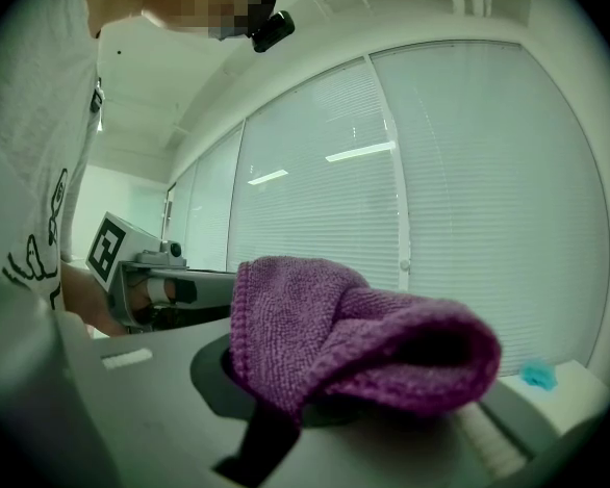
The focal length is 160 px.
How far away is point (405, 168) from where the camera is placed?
1.721 ft

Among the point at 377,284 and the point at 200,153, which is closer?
the point at 377,284

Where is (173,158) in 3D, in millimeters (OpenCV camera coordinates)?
(-3311, -2094, 2839)

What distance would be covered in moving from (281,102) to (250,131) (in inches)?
14.24

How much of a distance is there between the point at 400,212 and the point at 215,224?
135.7cm

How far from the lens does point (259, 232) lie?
0.942 m

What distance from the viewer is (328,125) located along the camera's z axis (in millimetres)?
710

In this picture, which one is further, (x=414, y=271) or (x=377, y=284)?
(x=377, y=284)

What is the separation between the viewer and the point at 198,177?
1.660m

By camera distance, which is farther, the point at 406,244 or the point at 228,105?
the point at 228,105

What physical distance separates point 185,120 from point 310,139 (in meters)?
3.152

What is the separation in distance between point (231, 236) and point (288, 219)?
55.5 cm

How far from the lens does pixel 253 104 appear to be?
1.090 m

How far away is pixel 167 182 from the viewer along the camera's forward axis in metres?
2.831

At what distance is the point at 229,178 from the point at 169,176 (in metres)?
3.323

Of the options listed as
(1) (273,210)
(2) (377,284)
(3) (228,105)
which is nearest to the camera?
(2) (377,284)

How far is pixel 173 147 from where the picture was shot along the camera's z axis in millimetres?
2689

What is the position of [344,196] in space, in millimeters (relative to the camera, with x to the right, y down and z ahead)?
(176, -211, 668)

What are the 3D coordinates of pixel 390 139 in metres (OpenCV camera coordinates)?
(0.376, -0.436, 0.544)

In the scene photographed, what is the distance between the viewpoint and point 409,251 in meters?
0.505

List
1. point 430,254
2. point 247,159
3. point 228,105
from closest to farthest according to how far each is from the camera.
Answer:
point 430,254
point 247,159
point 228,105

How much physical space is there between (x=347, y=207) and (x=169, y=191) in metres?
4.169

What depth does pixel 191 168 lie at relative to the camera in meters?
1.909
